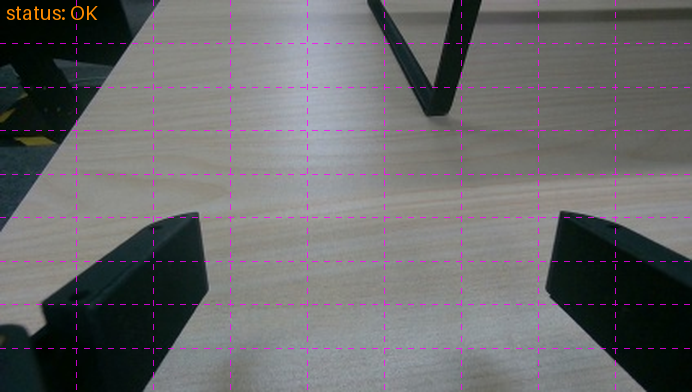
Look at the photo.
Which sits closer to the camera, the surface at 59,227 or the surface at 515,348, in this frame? The surface at 515,348
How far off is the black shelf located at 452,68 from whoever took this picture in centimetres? About 20.0 cm
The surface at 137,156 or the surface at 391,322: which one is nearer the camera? The surface at 391,322
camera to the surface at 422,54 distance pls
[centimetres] About 26.4 cm
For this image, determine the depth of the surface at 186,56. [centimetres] About 24.9 cm
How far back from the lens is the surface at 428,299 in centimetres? About 13.0 cm
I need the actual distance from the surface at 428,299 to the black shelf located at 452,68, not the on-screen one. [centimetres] About 13.4 cm
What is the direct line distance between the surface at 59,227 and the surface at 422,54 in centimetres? About 24.2 cm
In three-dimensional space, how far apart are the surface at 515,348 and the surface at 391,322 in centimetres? About 4.2 cm
